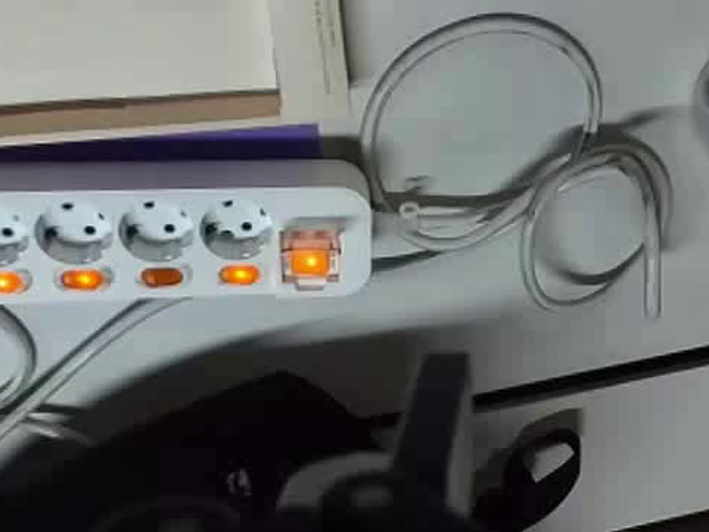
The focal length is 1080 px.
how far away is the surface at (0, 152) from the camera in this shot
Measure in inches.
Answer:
24.8 inches
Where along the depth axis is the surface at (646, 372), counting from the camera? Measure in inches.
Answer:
30.4 inches
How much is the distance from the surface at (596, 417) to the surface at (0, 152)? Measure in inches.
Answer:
17.0 inches
